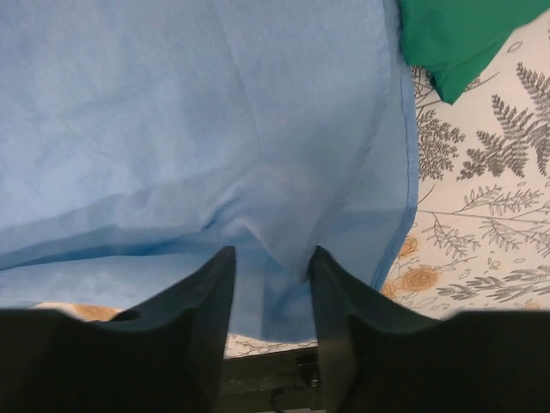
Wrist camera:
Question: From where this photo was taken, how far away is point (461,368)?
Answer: 3.3 cm

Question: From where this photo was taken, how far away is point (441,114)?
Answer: 19.2 cm

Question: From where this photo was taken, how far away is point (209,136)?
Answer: 19.4 cm

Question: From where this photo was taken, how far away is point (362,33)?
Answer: 15.3 cm

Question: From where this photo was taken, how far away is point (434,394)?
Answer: 3.9 cm

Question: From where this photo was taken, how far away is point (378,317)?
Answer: 7.3 cm

